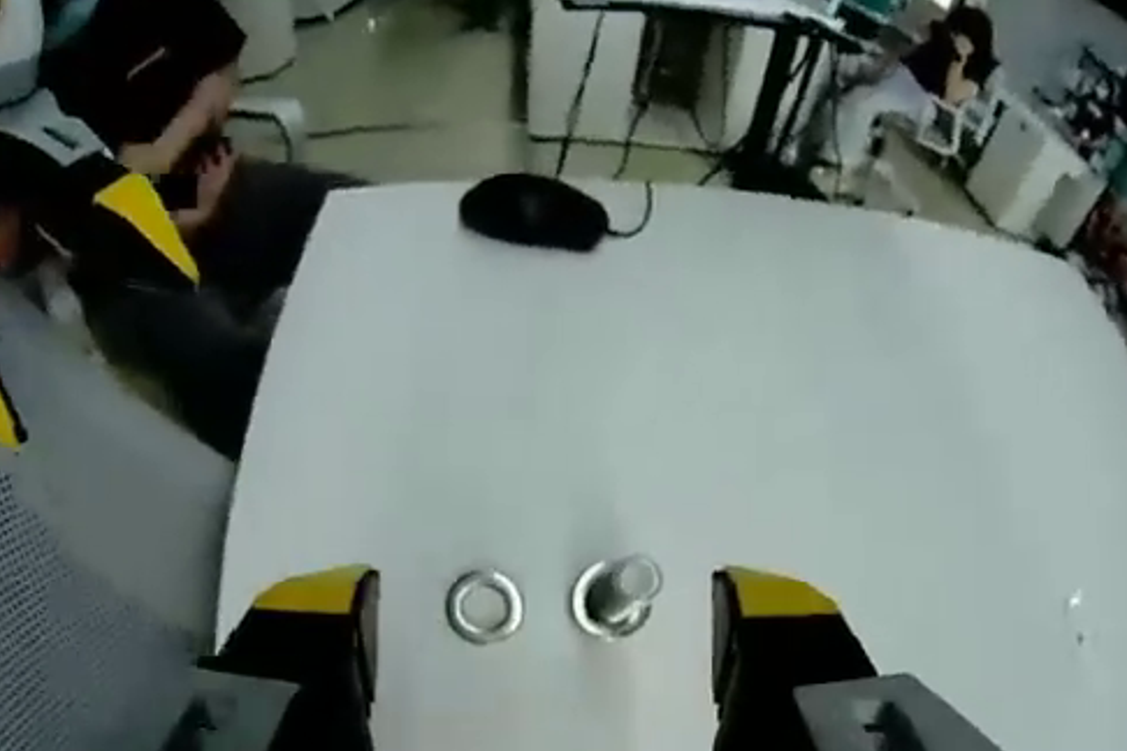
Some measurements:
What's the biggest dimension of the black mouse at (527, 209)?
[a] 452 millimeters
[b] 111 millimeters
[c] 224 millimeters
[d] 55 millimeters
b
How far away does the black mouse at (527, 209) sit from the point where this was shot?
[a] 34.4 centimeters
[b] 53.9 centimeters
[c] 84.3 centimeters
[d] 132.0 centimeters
a
